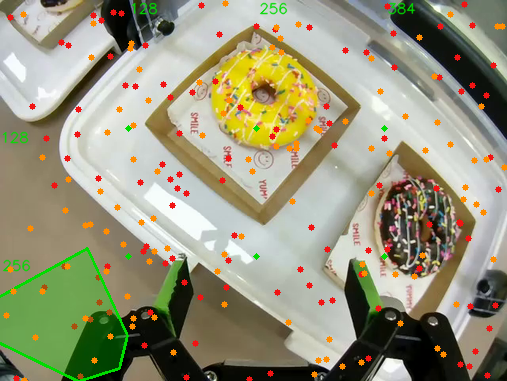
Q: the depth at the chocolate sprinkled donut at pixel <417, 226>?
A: Approx. 22.5 centimetres.
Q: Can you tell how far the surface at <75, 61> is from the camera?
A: Approx. 24.3 centimetres.
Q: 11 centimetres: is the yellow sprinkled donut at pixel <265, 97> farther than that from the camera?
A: Yes.
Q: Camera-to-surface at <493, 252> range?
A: Approx. 25.1 centimetres.
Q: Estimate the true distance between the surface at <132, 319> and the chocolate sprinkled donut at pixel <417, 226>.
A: Approx. 23.2 centimetres.
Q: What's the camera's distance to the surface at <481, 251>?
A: Approx. 25.5 centimetres.
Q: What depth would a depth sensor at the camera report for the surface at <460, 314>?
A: Approx. 24.3 centimetres.
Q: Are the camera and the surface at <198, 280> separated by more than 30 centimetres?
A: No.
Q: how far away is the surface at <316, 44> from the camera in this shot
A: Approx. 26.8 centimetres.
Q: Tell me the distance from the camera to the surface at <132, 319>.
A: Approx. 9.6 centimetres.
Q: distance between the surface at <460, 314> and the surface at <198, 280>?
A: Approx. 28.6 centimetres.
